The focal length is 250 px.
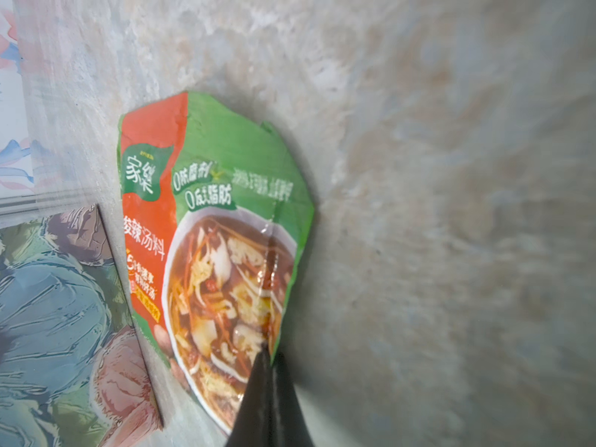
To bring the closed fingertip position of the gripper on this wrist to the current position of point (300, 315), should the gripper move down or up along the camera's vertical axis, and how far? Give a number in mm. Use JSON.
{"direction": "up", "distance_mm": 22}

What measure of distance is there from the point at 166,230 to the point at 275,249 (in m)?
0.056

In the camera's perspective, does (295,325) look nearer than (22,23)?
Yes

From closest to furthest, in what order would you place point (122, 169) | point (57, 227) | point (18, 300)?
point (122, 169)
point (18, 300)
point (57, 227)

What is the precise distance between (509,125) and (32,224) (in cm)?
26.8

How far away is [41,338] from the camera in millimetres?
160

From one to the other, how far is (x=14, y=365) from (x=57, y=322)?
31mm

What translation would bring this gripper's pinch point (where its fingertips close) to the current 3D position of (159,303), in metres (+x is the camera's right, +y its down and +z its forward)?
(-0.056, -0.015, 0.021)

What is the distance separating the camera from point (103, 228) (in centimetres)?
21.1

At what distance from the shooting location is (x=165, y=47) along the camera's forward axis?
98mm

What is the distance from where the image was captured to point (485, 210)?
0.161ft

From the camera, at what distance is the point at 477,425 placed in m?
0.058

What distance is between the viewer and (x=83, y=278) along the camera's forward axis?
0.185 m

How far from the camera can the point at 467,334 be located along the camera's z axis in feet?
0.181

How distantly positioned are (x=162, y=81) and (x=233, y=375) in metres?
0.119

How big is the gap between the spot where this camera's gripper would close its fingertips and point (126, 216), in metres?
0.098

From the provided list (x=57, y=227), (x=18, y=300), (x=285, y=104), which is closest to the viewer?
(x=285, y=104)

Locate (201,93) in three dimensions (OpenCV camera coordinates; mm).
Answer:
(-33, -41, 81)

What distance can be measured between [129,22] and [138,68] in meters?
0.019

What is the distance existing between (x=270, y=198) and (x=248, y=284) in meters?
0.028

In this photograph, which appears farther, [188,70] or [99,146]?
[99,146]

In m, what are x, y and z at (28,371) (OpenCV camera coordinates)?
(-0.184, 0.095, 0.151)

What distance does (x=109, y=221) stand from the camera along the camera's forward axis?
0.196m

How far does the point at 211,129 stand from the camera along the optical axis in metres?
0.079

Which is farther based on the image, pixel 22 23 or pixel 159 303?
pixel 22 23

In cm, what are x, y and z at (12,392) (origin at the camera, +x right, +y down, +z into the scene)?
(-18.7, 10.5, 14.4)

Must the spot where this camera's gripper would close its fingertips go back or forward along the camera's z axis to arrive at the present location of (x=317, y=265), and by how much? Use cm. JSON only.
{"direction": "back", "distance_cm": 1.9}
